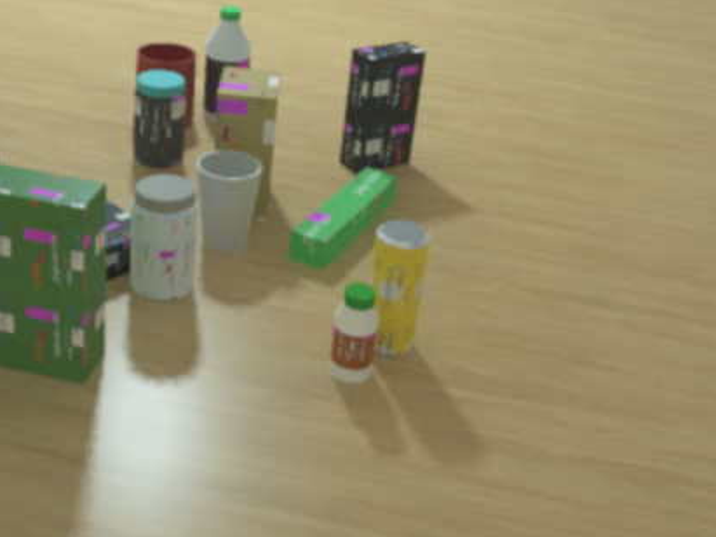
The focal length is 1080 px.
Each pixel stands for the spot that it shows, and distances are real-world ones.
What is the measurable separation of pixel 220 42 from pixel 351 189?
327 mm

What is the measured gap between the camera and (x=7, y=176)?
95.6 cm

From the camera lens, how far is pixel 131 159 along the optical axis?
1435mm

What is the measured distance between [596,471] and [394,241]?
281 millimetres

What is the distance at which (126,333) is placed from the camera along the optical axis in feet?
3.592

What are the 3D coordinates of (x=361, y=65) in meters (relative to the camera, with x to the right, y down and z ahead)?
(0.004, -0.265, 1.406)

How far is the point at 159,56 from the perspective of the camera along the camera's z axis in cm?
154.5

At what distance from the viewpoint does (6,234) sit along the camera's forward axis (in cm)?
94.9

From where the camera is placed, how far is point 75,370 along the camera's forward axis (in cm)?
101.1

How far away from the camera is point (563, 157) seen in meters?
1.600

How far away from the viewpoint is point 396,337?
3.604 feet

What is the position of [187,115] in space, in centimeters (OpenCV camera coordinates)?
(-24.3, -21.7, 153.0)

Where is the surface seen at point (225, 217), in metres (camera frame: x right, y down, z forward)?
(-0.151, -0.059, 1.225)

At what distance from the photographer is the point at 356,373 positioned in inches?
41.89
